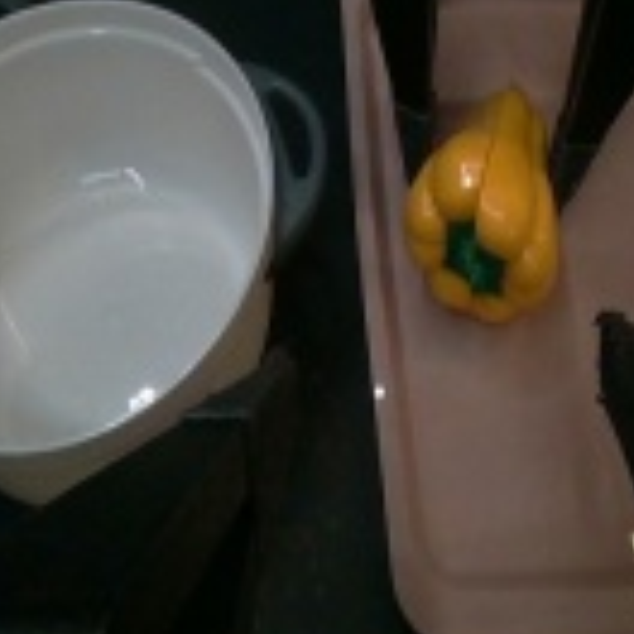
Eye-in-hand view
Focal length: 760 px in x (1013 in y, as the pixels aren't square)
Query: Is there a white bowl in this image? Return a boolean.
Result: True
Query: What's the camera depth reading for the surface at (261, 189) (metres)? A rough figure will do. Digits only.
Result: 0.21
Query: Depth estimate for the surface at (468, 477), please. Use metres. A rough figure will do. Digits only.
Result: 0.23
